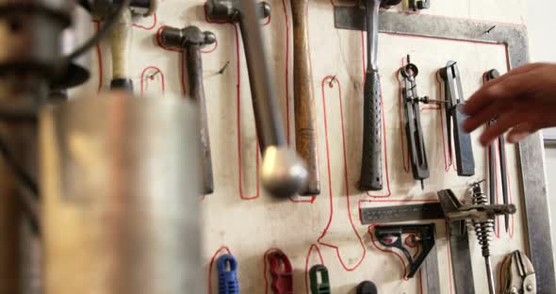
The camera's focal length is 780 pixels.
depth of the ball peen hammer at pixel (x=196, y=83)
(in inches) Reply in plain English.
The ball peen hammer at pixel (x=196, y=83) is at a depth of 55.0 in.
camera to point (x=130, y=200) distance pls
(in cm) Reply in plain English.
From the viewpoint of this photo, point (x=130, y=200) is 79.9 cm away.
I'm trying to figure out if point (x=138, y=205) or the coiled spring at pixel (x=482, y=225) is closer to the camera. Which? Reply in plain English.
In the comparison between point (x=138, y=205) and the coiled spring at pixel (x=482, y=225), the closer to the camera is point (x=138, y=205).
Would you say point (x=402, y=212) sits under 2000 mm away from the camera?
Yes.
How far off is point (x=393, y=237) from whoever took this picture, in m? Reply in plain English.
From where the picture was taken, point (x=393, y=237) is about 1.517 m away.
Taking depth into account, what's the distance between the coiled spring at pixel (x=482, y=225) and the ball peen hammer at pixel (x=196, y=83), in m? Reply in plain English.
In the real scene, the coiled spring at pixel (x=482, y=225) and the ball peen hammer at pixel (x=196, y=83) are separated by 0.614 m, point to point.
